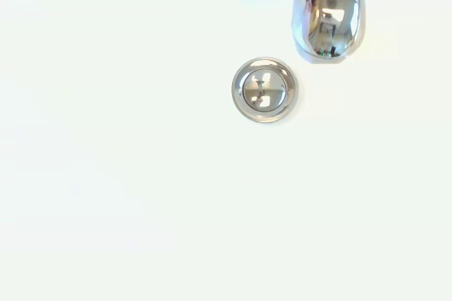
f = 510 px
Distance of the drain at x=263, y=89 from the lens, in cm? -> 46.2 cm
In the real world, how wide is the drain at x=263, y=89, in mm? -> 58 mm
